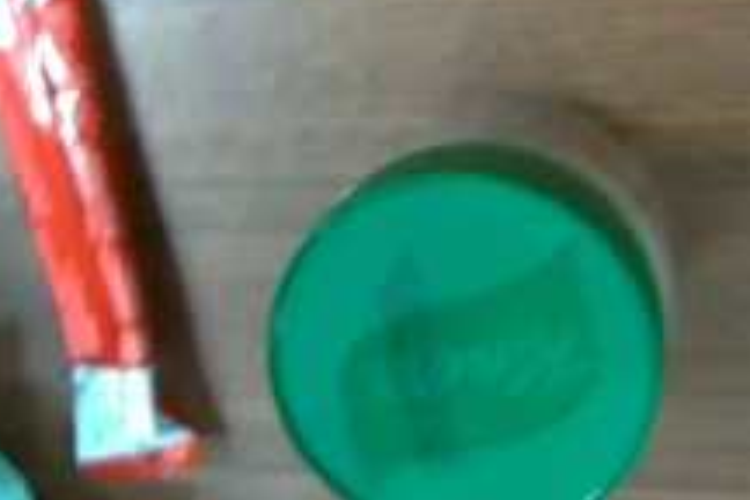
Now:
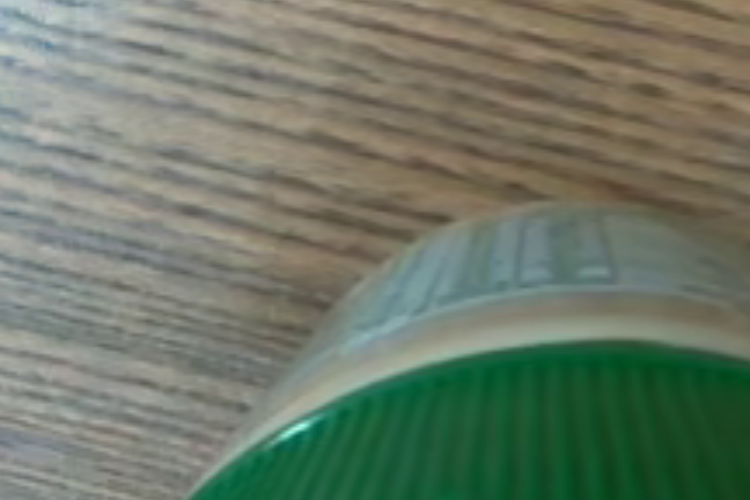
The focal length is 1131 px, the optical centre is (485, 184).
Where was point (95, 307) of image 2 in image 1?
[289, 211]
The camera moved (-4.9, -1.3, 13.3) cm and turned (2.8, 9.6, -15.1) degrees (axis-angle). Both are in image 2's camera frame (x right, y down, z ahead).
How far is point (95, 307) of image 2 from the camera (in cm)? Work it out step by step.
Match in image 1: (289, 211)
Lens distortion: small
Corrected for the turn = (289, 211) rotated by (-2.8, -9.6, 15.1) degrees = (80, 188)
Disparity in y = 188 − 307 = -119 px
Pixels from centre = 188 − 184 = 4 px
Depth = (focal length × move down − pixels from centre × move ahead) / disparity = (1131 × (-1.3) − 4 × 13.3) / (-119) = (-1470.3 − 53.2) / (-119) = -1523.5 / (-119) = 12.8 cm
